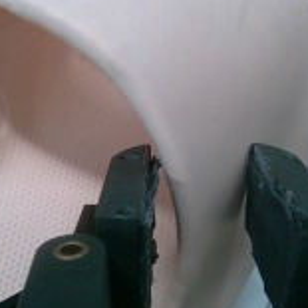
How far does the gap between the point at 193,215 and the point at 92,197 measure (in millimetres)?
54

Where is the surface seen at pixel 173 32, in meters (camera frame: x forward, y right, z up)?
(0.087, 0.004, 0.024)

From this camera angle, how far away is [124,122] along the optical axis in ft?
0.482

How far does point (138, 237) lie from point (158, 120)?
2.2cm

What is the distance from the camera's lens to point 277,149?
0.096 meters

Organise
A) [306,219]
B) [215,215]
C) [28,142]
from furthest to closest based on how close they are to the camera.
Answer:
[28,142] → [215,215] → [306,219]

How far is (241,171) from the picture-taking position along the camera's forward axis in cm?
9.6

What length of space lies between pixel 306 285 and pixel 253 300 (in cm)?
6.3

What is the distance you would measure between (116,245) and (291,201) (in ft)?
0.104

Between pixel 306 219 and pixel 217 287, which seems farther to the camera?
pixel 217 287

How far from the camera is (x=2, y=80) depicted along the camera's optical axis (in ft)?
0.456

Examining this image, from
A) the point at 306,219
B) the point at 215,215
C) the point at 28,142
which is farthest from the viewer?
the point at 28,142

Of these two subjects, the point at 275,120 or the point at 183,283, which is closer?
the point at 183,283

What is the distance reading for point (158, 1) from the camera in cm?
9.2

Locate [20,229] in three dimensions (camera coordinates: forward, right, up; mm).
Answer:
(131, -40, -23)

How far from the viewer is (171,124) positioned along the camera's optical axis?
82 millimetres

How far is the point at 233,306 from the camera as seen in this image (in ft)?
0.433

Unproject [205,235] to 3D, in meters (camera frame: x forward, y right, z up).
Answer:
(0.091, 0.011, -0.017)

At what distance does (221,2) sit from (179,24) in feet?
0.050

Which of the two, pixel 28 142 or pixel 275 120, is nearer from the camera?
pixel 275 120

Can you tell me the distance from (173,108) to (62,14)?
1.04 inches

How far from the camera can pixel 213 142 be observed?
8.9 centimetres

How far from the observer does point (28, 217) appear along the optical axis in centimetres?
13.3
